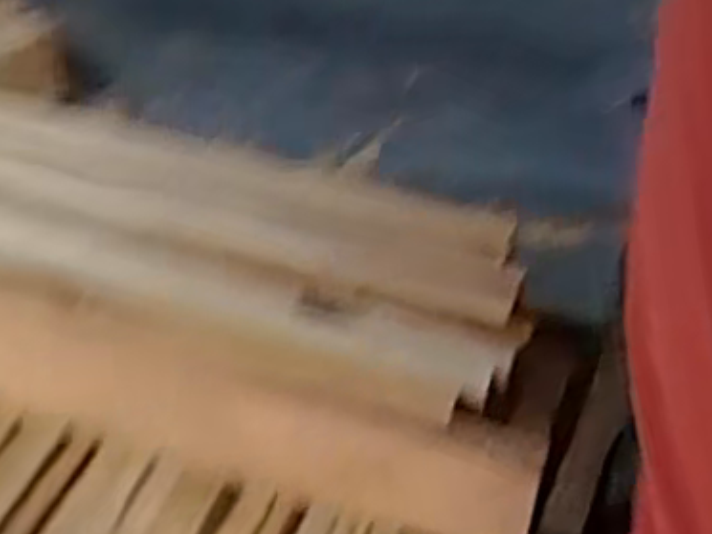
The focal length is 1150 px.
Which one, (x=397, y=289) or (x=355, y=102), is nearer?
(x=397, y=289)

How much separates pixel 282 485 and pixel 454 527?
0.326 ft

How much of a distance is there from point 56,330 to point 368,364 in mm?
183

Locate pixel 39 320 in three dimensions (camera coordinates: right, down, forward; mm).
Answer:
(-185, 31, 669)

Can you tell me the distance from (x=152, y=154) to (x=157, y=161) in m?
0.011

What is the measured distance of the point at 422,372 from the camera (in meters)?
0.645

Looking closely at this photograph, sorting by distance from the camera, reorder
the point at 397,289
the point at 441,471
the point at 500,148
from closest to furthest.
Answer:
1. the point at 441,471
2. the point at 397,289
3. the point at 500,148

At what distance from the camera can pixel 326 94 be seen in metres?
1.069

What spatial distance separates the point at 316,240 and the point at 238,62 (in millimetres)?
443

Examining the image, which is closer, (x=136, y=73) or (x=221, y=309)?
(x=221, y=309)

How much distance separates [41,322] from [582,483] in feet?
1.163

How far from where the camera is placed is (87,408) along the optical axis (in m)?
0.661

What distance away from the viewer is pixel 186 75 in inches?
42.38

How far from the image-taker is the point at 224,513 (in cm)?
64.5

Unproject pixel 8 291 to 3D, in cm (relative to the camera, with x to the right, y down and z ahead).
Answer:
(-20.8, 1.5, 68.2)

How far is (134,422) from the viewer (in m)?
0.653

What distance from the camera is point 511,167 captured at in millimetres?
965

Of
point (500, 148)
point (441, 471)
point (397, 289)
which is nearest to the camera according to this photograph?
point (441, 471)

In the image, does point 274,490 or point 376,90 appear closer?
point 274,490

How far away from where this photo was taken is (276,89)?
106.8 centimetres

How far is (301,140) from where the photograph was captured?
1.007 m

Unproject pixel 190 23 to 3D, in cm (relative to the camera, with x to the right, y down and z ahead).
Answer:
(-17.1, -25.1, 118.3)

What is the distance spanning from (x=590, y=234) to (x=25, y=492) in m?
0.488
